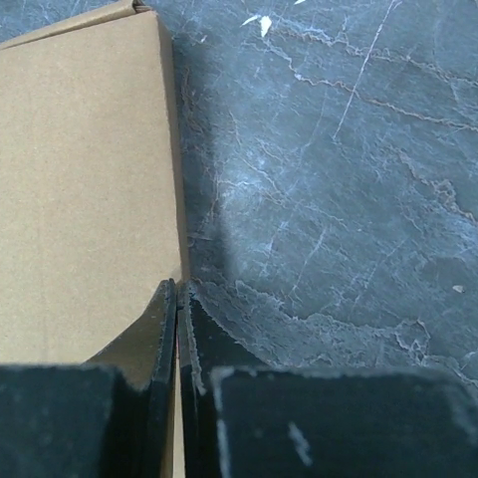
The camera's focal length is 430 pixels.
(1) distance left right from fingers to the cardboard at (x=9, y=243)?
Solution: 6.9 cm to the left, roughly.
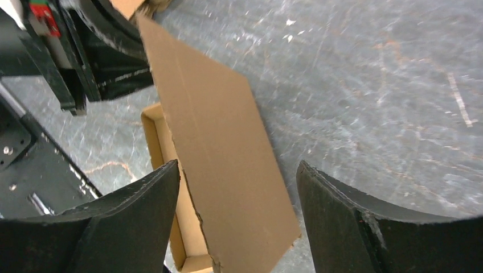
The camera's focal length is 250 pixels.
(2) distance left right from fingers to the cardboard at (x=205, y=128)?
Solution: 2.4 cm to the left, roughly.
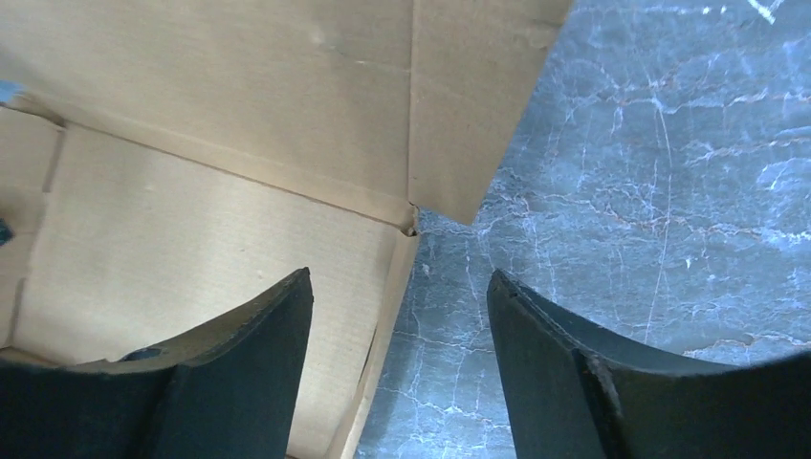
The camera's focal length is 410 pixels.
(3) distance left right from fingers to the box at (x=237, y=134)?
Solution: 6.1 cm to the left, roughly.
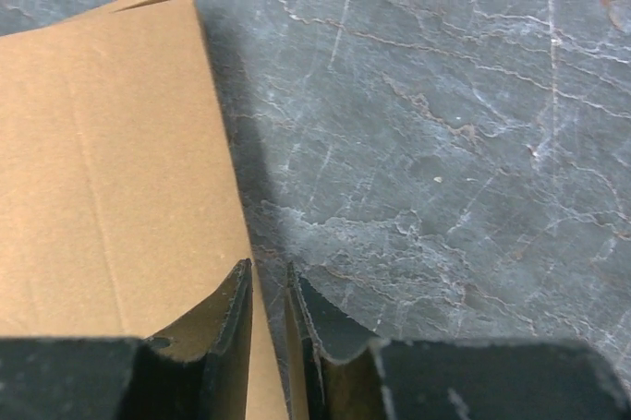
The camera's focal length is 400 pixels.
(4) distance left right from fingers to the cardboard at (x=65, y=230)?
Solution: 8.2 cm to the left, roughly.
